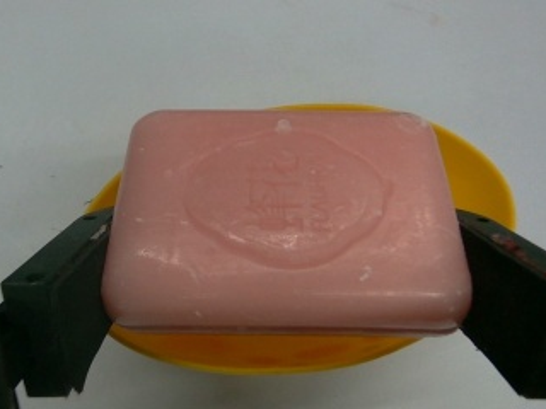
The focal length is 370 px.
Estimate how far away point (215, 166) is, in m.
0.081
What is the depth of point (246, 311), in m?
0.070
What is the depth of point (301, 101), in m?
0.186
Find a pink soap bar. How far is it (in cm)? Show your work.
Position in the image: (285, 234)
Edges: (115, 220), (457, 224)
Apparent size = √((457 - 115)² + (224 - 220)²) = 342 px
Real size ≈ 7.2 cm
Distance = focal length · real size / apparent size = 370 · 7.2 / 342 = 7.8 cm
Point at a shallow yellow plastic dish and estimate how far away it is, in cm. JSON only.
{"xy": [229, 353], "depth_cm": 9.9}
